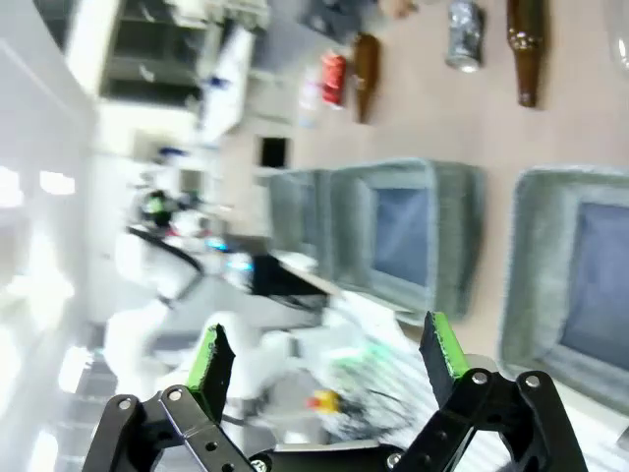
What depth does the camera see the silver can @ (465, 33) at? Depth: 417 millimeters.
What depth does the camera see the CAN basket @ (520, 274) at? Depth: 334 millimeters.
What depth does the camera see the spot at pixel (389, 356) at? Depth: 852 millimeters.
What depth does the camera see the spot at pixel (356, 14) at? Depth: 2307 millimeters.
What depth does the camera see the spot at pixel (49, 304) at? Depth: 2954 millimeters.
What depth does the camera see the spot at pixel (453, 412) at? Depth: 83 millimeters.
